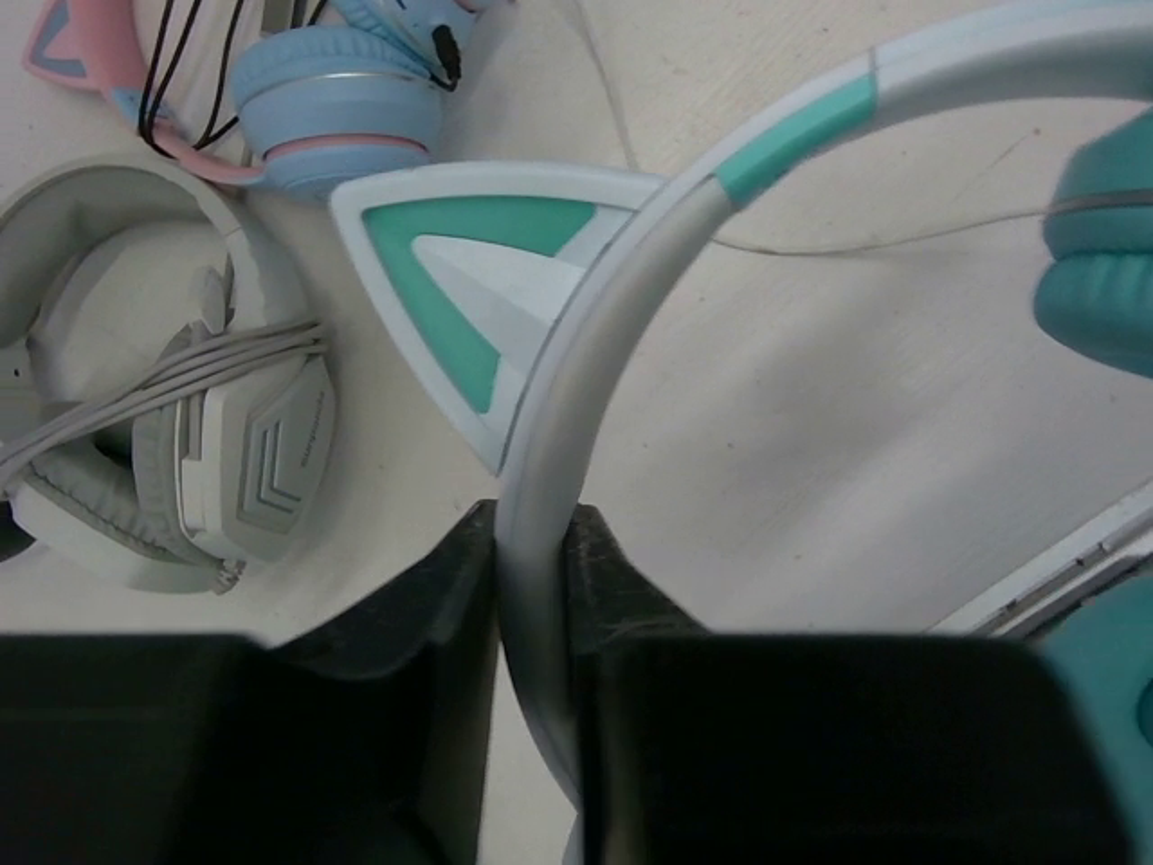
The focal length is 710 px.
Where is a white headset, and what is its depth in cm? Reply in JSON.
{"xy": [235, 424], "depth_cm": 28.8}
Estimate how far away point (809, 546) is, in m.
0.349
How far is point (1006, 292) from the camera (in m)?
0.310
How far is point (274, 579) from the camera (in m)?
0.404
